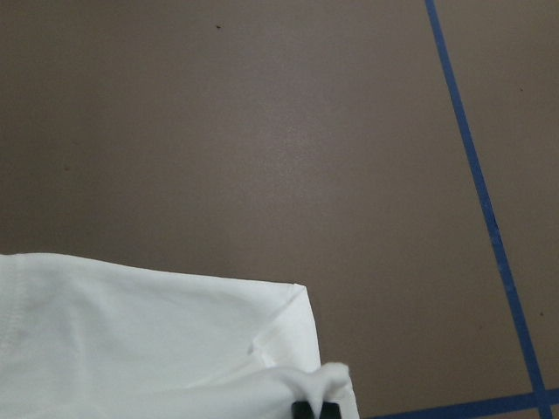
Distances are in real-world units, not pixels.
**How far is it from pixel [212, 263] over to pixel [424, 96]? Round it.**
0.24 metres

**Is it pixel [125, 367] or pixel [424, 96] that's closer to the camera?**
Pixel [125, 367]

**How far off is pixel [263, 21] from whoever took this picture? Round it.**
0.37 metres

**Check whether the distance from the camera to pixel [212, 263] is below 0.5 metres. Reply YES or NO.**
YES

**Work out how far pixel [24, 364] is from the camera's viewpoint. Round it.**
0.23 metres

